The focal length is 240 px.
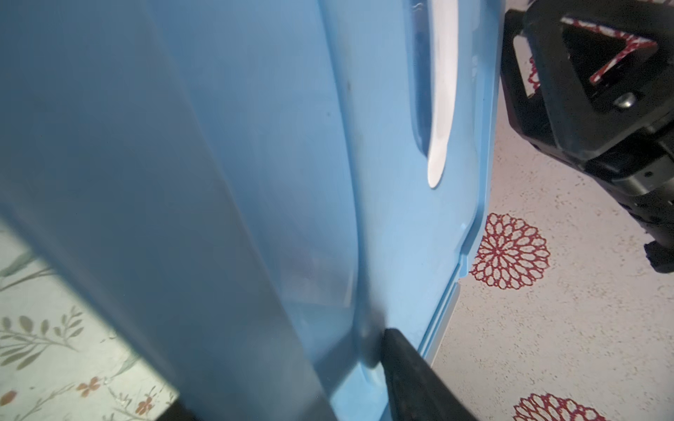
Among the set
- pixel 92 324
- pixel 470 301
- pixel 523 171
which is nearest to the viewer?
pixel 92 324

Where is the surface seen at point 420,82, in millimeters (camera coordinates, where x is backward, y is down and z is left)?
(-84, -42, -37)

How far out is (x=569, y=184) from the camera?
0.444 meters

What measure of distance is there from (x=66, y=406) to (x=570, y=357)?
813 mm

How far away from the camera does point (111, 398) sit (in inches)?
7.16

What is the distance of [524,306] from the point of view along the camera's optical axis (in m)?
0.538

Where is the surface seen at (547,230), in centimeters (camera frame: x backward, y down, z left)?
(-48.1, 4.2, -47.4)

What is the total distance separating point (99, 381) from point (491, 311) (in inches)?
29.04

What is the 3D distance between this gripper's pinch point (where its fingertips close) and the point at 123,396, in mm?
201

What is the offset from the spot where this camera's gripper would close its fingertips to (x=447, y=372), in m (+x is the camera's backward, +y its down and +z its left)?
(-0.615, 0.412, -0.397)

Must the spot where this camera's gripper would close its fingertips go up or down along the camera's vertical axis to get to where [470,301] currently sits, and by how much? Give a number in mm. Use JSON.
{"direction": "down", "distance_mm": 178}

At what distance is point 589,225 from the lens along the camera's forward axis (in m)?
0.439

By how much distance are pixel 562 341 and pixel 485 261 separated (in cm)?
19.9

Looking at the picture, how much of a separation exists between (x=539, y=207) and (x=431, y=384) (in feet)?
1.960

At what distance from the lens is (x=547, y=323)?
0.517 m

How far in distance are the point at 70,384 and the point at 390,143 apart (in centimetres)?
25.1

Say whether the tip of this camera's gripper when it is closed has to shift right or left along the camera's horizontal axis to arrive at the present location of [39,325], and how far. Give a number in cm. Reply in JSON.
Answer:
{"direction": "left", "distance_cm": 17.2}

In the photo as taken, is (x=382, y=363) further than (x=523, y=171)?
No

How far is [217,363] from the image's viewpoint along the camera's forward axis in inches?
2.36

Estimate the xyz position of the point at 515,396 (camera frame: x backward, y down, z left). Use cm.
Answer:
(-59.7, 44.7, -50.6)

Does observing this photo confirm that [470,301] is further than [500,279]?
Yes

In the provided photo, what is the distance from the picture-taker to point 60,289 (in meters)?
0.151

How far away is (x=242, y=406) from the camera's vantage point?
0.205 feet

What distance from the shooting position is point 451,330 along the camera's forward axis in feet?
2.197

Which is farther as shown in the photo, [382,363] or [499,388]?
[499,388]

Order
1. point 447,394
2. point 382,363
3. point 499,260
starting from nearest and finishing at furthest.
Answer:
point 447,394 < point 382,363 < point 499,260

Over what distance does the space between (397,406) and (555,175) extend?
0.586 meters
